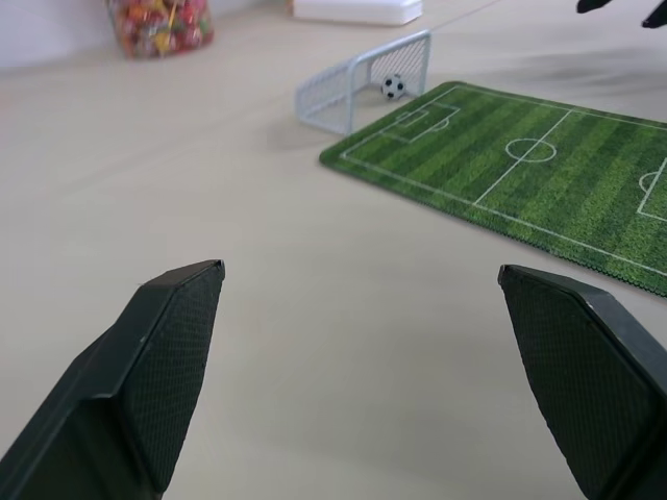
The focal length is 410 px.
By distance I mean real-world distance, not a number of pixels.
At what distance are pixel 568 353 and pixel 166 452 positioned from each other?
7.1 cm

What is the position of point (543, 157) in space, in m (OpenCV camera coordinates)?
(0.143, -0.064, 0.280)

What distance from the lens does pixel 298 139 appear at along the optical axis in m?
0.338

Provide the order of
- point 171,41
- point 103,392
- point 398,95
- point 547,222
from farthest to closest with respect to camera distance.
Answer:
point 171,41, point 398,95, point 547,222, point 103,392

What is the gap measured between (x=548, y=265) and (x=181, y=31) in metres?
0.588

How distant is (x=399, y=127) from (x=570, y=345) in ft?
0.928

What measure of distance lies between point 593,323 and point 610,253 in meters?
0.164

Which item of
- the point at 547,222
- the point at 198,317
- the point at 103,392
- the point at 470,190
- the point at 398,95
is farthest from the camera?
the point at 398,95

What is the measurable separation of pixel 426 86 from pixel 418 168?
0.548 feet

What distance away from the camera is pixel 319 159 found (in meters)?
0.304

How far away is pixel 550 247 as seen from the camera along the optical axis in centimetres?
20.7

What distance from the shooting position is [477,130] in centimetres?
31.9

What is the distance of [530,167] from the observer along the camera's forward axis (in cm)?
27.2

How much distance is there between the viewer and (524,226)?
8.78 inches

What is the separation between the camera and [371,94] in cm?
39.5

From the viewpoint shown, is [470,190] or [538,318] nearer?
[538,318]

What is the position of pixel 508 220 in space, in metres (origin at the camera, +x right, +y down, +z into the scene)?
(0.097, -0.017, 0.228)

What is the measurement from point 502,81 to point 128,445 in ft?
1.444

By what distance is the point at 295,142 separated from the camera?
333 mm

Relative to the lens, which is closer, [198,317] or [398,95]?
[198,317]

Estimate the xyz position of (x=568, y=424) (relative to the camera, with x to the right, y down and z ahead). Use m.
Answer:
(0.042, 0.031, 0.073)

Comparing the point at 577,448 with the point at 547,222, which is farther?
the point at 547,222

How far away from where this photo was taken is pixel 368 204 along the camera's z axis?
256mm
